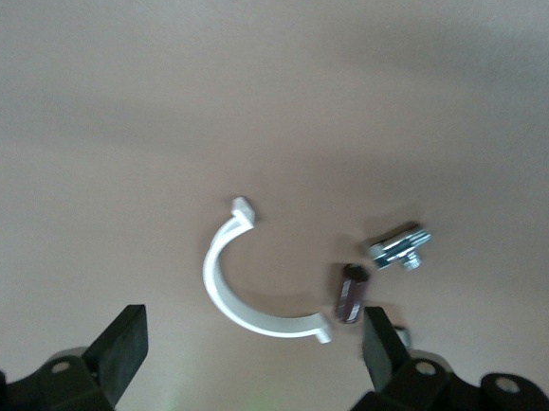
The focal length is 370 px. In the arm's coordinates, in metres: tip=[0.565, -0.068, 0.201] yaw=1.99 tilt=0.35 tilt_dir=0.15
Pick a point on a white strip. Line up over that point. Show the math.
White strip: pixel (267, 325)
Spot straight below the gripper: (287, 163)
Offset right in the image ~ -0.023 m
Offset up in the image ~ -0.200 m
Image right, in the arm's axes = (cos(yaw), sin(yaw)) = (cos(1.99), sin(1.99)) = (-0.407, 0.913)
Image up, in the arm's axes = (-sin(yaw), cos(yaw)) = (-0.913, -0.407)
Move = offset right * image right + offset up * image up = -0.023 * (-0.407, 0.913) + (-0.200) * (-0.913, -0.407) = (0.192, 0.060) m
Target = tip + move = (0.565, -0.068) + (0.192, 0.060) = (0.757, -0.008) m
Distance to move = sqrt(0.192**2 + 0.060**2) = 0.201 m
Lined up before moving (within 0.02 m)? 0.201 >= 0.02, so no
